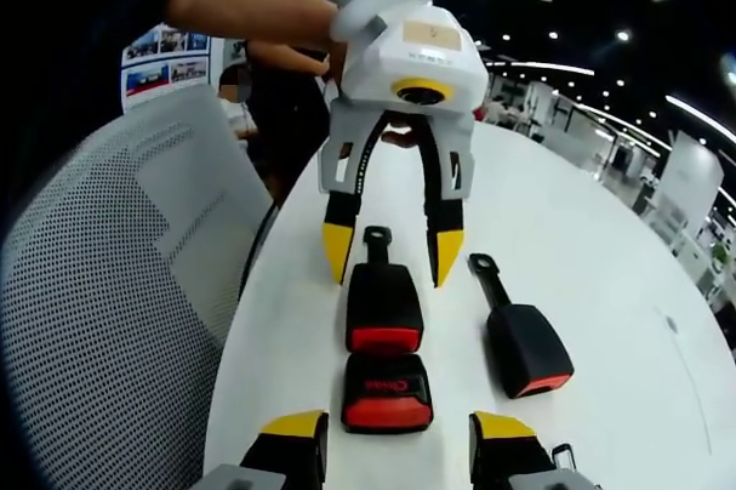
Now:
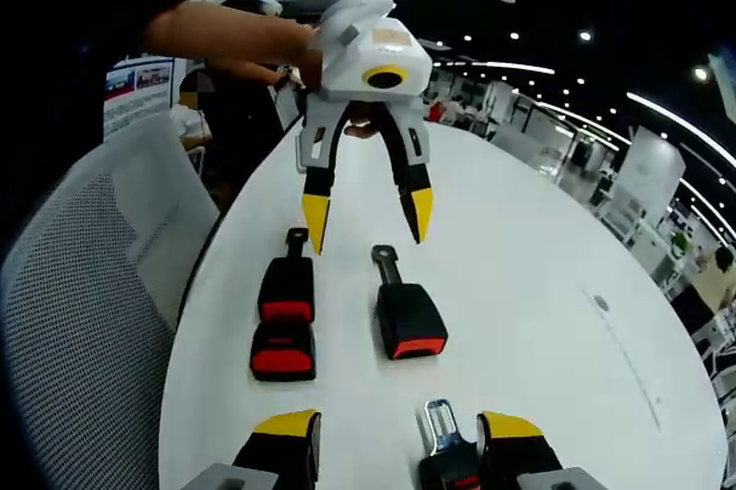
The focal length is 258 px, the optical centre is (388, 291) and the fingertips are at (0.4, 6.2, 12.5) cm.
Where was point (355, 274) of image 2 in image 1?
[455, 290]
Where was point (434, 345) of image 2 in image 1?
[557, 380]
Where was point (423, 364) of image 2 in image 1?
[538, 402]
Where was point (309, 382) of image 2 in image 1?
[417, 433]
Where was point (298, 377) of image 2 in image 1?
[406, 429]
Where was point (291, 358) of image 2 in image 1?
[402, 410]
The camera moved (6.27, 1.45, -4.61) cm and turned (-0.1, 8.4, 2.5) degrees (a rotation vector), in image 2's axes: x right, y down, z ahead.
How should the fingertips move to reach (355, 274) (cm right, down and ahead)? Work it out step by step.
Same point in image 1: (455, 290)
Lens distortion: small
Corrected for the turn = (455, 290) rotated by (0.1, -8.4, -2.5) degrees = (416, 288)
Shift in x = 416 - 355 = 61 px
Pixels from centre = 416 - 388 = 28 px
Depth = (focal length * move right - pixels from centre * move ahead) / shift = (258 * 6.27 - 28 * (-4.61)) / 61 = (1617.66 - (-129.08)) / 61 = 1746.74 / 61 = 28.6 cm
Right of the camera = (x - centre x) * depth / focal length = (355 - 388) * 28.6 / 258 = -3.7 cm
Down from the camera = (y - centre y) * depth / focal length = (274 - 291) * 28.6 / 258 = -1.9 cm
Offset = (right, down, depth) - fingertips = (-3.7, -1.9, 28.6) - (0.4, 6.2, 12.5) = (-4.1, -8.1, 16.1) cm
Between the fingers? no
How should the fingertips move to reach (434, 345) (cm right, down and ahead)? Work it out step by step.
Same point in image 1: (557, 380)
Lens distortion: too large to triangulate
Depth by eye ≈ 21.1 cm
Right of the camera = (x - centre x) * depth / focal length = (434 - 388) * 21.1 / 258 = 3.8 cm
Down from the camera = (y - centre y) * depth / focal length = (345 - 291) * 21.1 / 258 = 4.4 cm
Offset = (right, down, depth) - fingertips = (3.8, 4.4, 21.1) - (0.4, 6.2, 12.5) = (3.4, -1.8, 8.6) cm
Between the fingers? no
